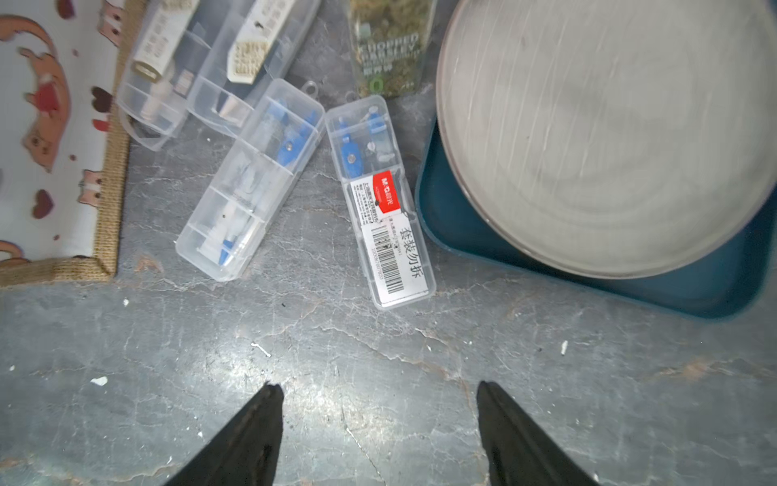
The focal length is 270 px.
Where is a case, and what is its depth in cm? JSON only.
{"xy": [365, 150], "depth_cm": 17.5}
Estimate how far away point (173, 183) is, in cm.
19.4
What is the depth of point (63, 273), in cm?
17.7
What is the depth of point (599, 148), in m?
0.173
